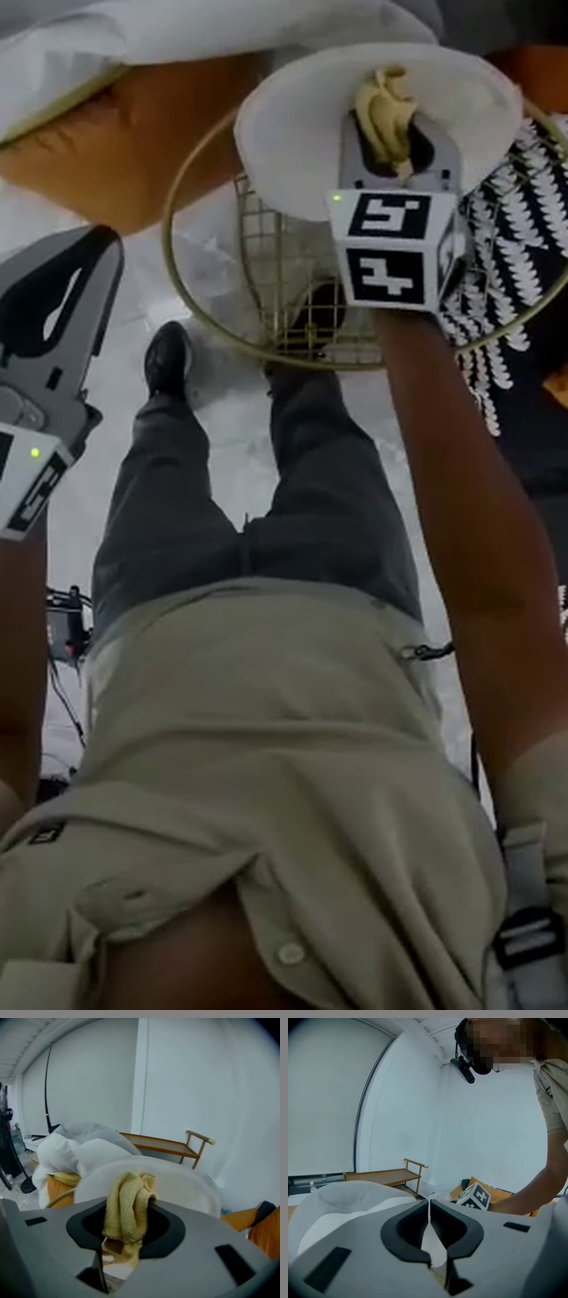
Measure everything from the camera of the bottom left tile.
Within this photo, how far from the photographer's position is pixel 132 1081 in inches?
28.14

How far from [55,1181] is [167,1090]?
1.031 metres

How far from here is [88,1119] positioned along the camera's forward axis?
0.963 meters

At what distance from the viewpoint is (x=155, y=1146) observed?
57.1 cm

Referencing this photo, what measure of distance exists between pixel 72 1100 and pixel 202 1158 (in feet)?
6.207

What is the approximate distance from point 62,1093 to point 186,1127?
1802mm

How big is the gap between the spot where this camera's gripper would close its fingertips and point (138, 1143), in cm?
50.0

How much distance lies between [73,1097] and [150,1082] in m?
1.097

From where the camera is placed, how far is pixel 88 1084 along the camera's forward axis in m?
0.726

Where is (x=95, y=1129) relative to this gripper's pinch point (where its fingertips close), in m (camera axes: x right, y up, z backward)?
(-0.139, 0.158, -0.160)

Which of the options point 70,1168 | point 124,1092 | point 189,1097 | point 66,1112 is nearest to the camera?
point 70,1168

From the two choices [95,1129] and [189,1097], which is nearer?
[95,1129]

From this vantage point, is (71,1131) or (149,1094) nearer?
(71,1131)

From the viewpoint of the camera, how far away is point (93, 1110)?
35.48 inches

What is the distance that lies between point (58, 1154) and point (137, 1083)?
31.93 inches

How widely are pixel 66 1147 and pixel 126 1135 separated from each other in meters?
0.578

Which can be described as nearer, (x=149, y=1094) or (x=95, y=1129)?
(x=95, y=1129)

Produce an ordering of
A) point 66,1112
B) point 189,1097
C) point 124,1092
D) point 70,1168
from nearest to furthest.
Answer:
point 70,1168 < point 189,1097 < point 124,1092 < point 66,1112

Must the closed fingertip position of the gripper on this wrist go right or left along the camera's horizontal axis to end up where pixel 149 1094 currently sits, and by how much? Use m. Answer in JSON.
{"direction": "right", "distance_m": 0.118}

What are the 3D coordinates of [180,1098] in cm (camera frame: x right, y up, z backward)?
(38.6, 54.0, -63.1)

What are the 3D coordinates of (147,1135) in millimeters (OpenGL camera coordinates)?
(83, 229, -824)

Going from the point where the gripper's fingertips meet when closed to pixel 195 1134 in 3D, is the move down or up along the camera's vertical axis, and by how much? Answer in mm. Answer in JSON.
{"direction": "up", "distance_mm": 237}

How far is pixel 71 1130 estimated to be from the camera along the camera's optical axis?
0.266 metres

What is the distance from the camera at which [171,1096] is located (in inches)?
25.03

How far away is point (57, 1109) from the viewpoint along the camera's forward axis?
2.905ft

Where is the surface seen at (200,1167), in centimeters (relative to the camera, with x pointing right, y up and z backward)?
(74.0, -11.6, -91.3)

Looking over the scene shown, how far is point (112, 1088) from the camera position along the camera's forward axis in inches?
29.93
